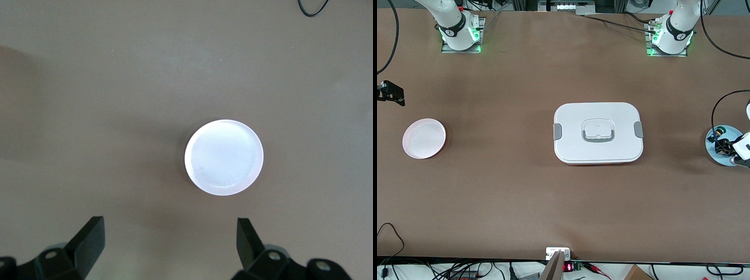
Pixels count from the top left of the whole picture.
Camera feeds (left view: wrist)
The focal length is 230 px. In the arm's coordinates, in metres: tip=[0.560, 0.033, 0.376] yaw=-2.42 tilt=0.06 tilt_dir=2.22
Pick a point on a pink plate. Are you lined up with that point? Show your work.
Pink plate: at (224, 158)
Where the gripper would land: (182, 137)
Error right in the image ~ 0.100 m
Error up in the image ~ -0.050 m
Image right, in the arm's axes = (cos(yaw), sin(yaw)) = (cos(-2.42), sin(-2.42)) = (-0.751, -0.661)
Image up, in the arm's axes = (-sin(yaw), cos(yaw)) = (0.661, -0.751)
Move = error right * image right + error up * image up = 0.100 * (-0.751, -0.661) + (-0.050) * (0.661, -0.751) = (-0.108, -0.029) m
Goal = tip + move = (0.560, 0.033) + (-0.108, -0.029) = (0.452, 0.004) m
Distance to move = sqrt((-0.108)**2 + (-0.029)**2) = 0.112 m
Lined up (within 0.02 m)? 0.112 >= 0.02, so no
